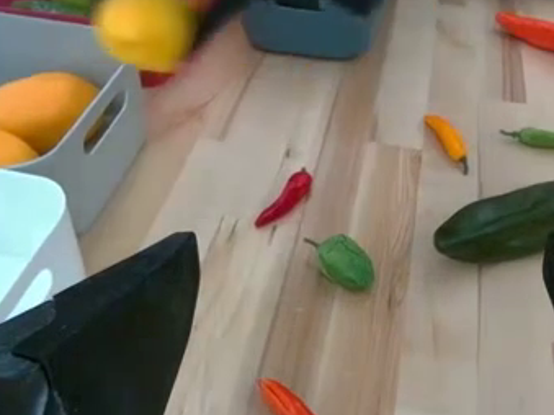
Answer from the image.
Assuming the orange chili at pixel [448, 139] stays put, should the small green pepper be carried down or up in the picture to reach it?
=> up
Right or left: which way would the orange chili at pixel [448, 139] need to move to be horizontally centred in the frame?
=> left
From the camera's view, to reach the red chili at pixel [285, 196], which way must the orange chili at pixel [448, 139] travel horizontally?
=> left
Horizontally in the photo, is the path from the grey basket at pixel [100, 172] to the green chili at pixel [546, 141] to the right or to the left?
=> right
